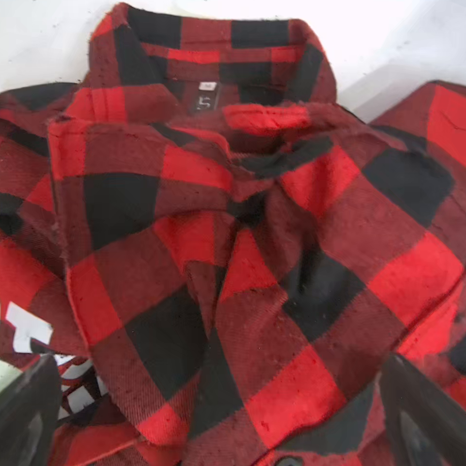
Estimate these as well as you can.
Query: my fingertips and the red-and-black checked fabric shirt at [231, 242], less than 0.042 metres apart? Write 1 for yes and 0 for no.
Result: 0
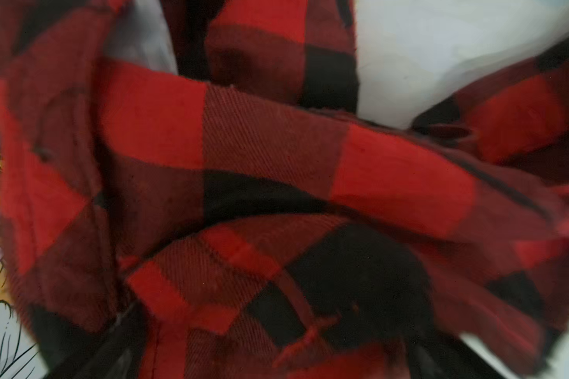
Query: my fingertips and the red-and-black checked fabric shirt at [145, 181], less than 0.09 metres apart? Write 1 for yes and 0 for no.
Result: 1
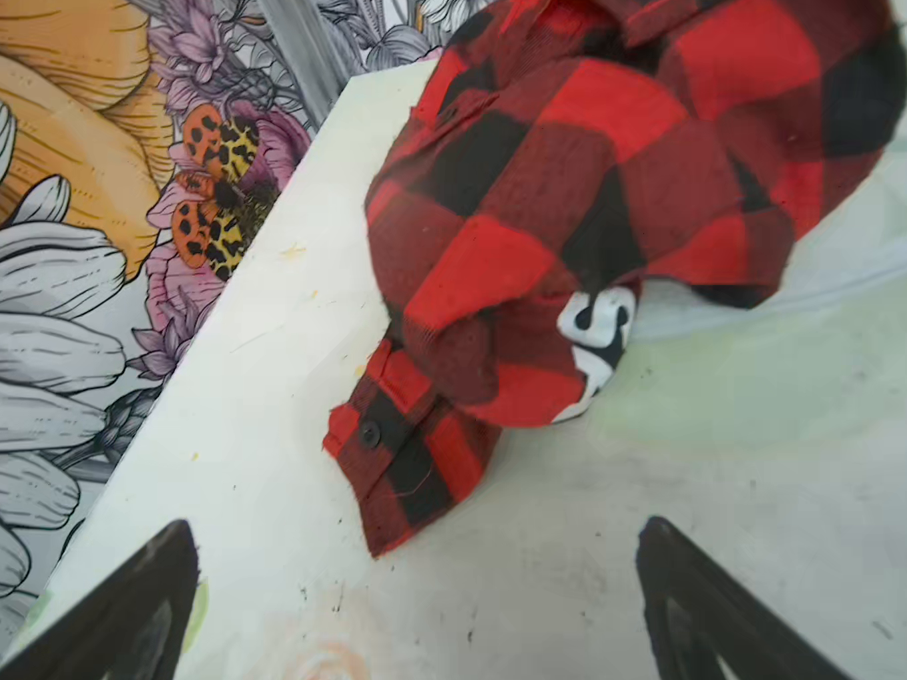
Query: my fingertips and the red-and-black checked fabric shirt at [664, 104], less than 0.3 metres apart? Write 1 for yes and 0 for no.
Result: 1
